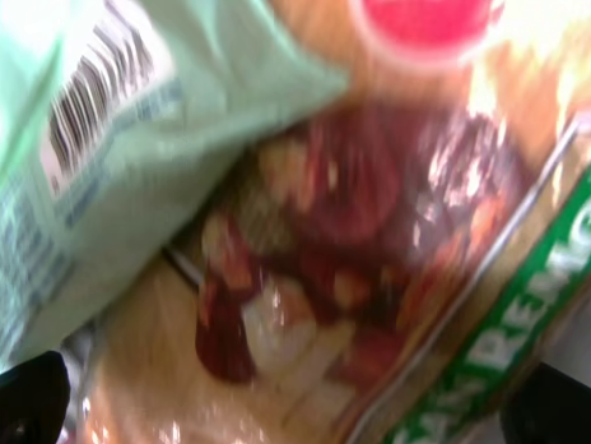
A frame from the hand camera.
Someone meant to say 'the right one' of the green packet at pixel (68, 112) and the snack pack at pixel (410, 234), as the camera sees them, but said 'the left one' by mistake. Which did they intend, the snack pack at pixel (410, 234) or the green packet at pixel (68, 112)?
the snack pack
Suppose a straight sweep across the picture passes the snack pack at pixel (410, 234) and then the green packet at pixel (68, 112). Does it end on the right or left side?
left
